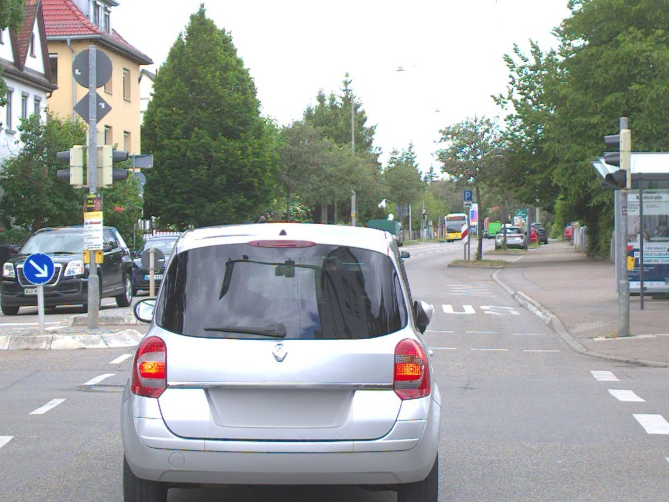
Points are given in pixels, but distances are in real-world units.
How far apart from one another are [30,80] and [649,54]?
21.6 metres

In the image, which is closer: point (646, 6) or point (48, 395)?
point (48, 395)

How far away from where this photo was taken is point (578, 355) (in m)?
26.4

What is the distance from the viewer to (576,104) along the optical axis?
72.5m

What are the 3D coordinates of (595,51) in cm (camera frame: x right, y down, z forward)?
(1045, -795, 7683)

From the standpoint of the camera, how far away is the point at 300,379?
9.21 m

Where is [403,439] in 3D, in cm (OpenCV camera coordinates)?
(33, 90, 922)

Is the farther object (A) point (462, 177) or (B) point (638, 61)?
(A) point (462, 177)

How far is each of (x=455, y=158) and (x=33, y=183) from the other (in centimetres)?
1744

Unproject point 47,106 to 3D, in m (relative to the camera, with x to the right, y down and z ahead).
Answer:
(-10.41, -5.22, 69.11)

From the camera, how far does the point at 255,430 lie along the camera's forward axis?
9.27 metres

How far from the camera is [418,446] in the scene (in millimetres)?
9230

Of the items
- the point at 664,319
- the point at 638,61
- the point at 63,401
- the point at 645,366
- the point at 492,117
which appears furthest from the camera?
the point at 492,117

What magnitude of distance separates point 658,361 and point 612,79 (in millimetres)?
45669

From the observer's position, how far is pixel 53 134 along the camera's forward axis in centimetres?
6346

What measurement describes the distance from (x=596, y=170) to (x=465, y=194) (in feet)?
19.7

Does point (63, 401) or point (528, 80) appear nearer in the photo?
point (63, 401)

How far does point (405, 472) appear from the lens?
9197mm

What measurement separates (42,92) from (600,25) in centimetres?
2055

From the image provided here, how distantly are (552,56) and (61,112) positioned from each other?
19.6 metres

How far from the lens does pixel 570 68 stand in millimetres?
76426

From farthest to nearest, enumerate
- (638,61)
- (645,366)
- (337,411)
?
1. (638,61)
2. (645,366)
3. (337,411)

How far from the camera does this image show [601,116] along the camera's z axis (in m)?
69.8
